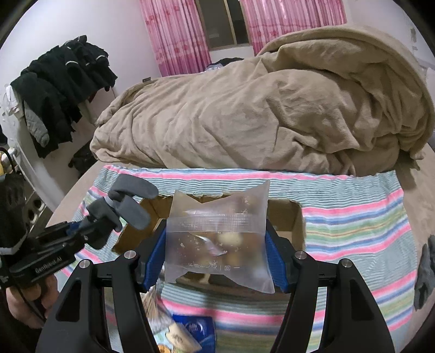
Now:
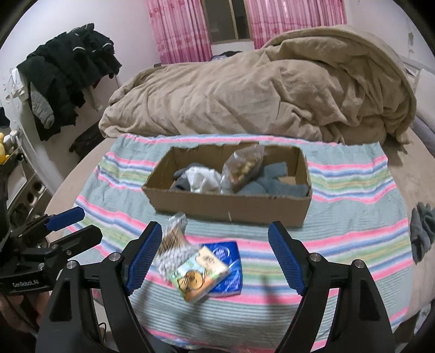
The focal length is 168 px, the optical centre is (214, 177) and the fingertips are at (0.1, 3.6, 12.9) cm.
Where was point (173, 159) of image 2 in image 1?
[150, 205]
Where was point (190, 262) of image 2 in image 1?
[161, 336]
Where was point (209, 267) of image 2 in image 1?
[177, 345]
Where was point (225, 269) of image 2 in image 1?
[193, 348]
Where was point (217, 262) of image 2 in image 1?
[185, 342]
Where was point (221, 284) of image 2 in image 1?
out of view
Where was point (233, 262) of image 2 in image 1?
[206, 337]
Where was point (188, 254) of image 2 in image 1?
[159, 327]
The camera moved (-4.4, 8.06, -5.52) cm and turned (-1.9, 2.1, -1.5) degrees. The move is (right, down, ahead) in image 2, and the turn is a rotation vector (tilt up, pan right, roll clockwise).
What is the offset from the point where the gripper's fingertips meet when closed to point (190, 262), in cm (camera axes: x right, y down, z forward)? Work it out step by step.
In image 1: (161, 336)
Lens distortion: too large to triangulate
Estimated depth ≈ 18.1 cm
Right of the camera ≈ -2.9 cm
Down from the camera ≈ 10.1 cm
From the fingertips = (right, down, depth) − fingertips = (-2.9, 10.1, 18.1) − (0.1, 3.6, 12.9) = (-3.0, 6.5, 5.2) cm
Between the fingers? no
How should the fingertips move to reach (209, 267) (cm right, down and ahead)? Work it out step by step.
In image 1: (177, 345)
Lens distortion: too large to triangulate
Estimated depth ≈ 17.0 cm
Right of the camera ≈ -0.6 cm
Down from the camera ≈ 10.1 cm
From the fingertips = (right, down, depth) − fingertips = (-0.6, 10.1, 17.0) − (0.1, 3.6, 12.9) = (-0.7, 6.5, 4.1) cm
Between the fingers? no
